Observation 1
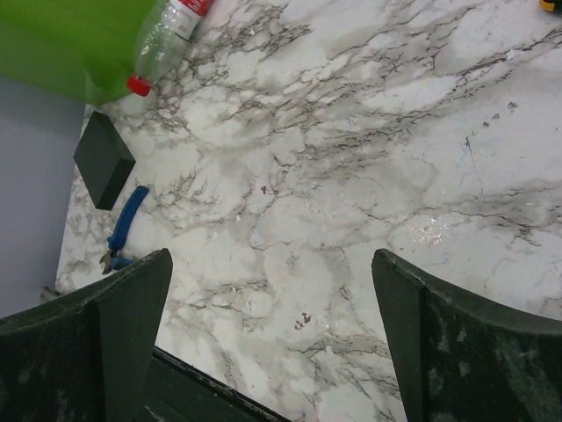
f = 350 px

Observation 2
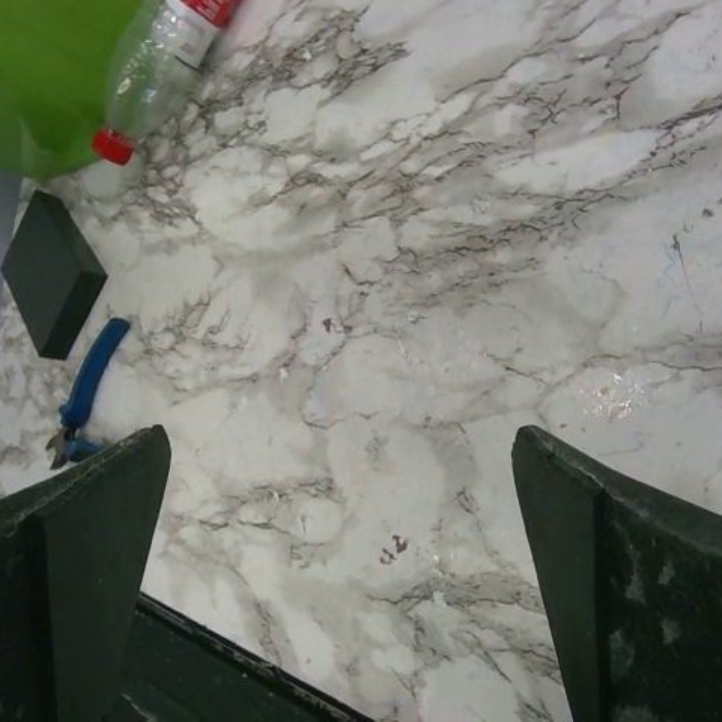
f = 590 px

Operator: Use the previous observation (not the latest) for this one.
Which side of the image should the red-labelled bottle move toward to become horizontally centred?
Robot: Right.
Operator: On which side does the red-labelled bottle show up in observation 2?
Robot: Left.
